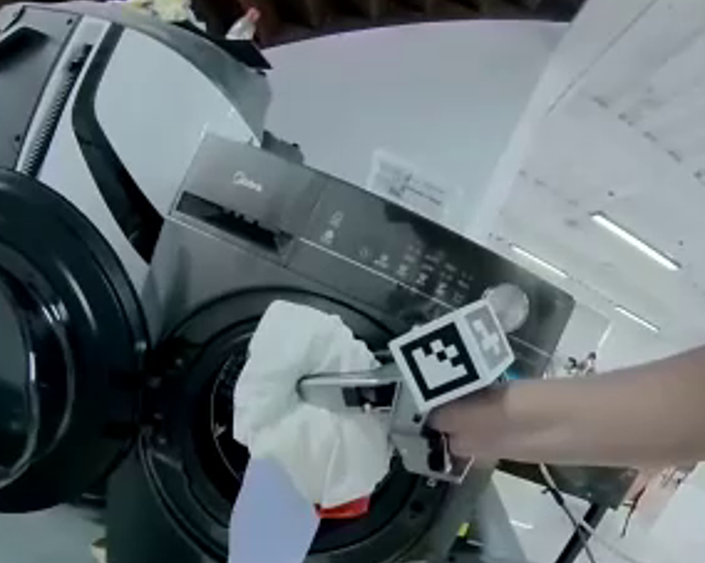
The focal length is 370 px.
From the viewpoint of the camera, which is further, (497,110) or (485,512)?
(497,110)

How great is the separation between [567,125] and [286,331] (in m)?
3.012

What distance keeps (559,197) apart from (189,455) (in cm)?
394.2

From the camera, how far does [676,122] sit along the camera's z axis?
71.25 inches

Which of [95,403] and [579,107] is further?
[579,107]

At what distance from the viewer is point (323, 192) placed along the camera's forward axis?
0.509 meters

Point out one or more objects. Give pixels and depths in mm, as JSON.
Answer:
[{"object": "washing machine", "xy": [269, 224], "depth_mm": 520}]

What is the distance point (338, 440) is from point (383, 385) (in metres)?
0.078

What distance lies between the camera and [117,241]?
2.331 feet

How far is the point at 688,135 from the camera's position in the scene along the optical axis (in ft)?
5.909

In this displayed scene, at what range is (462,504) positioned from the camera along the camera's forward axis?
493 millimetres

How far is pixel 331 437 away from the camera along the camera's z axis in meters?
0.344

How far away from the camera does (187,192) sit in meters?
0.548

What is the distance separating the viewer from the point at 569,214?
12.036ft

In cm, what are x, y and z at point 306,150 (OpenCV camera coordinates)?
(-24.2, -66.8, 195.6)

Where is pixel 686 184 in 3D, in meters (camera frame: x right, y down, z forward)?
(2.406, -0.869, 2.144)

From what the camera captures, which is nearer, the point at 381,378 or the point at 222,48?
the point at 381,378

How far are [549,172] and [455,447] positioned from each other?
143.05 inches
